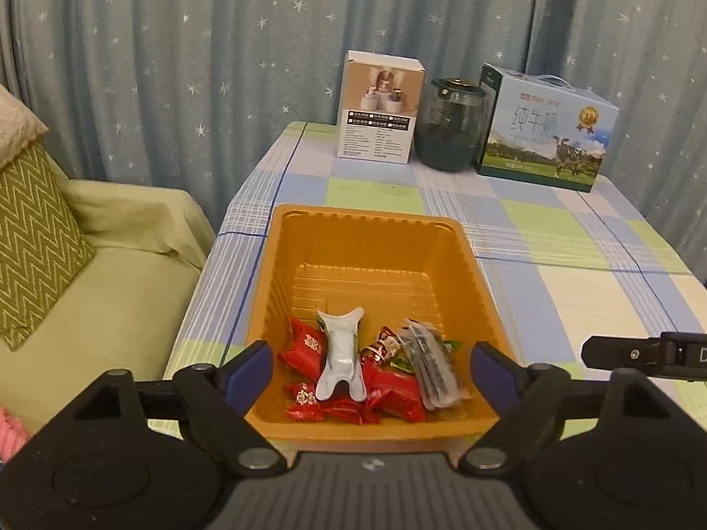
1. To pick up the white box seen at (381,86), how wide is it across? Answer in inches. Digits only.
5.4
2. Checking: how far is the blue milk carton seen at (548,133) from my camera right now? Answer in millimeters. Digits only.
683
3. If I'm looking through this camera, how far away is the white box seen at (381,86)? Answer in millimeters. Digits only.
630
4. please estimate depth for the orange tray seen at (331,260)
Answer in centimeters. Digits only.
45.6
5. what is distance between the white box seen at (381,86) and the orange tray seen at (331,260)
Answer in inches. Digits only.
13.7
